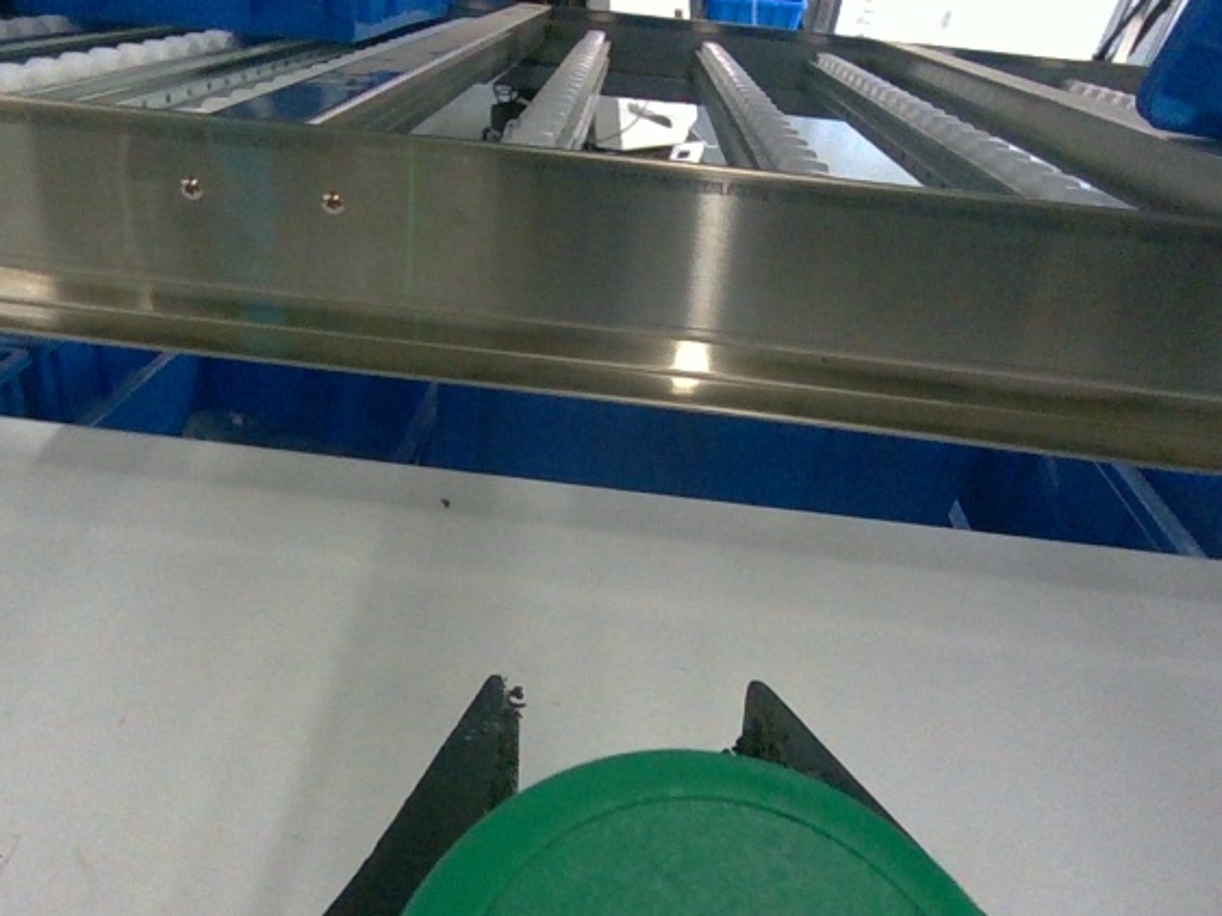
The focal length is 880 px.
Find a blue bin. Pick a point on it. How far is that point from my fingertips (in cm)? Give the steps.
Where the fingertips would meet: at (622, 714), depth ≈ 10.1 cm
Blue bin: at (326, 5), depth ≈ 76.1 cm
Forward = object depth - fingertip depth = 76.1 - 10.1 = 66.0 cm
Right of the fingertips ≈ -19.9 cm
Down from the fingertips ≈ -47.1 cm
Straight-line distance = √(forward² + right² + down²) = √(66.0² + (-19.9)² + (-47.1)²) = 83.5 cm
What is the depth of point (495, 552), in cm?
41.4
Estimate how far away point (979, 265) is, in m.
0.33
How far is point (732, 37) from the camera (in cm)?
110.3
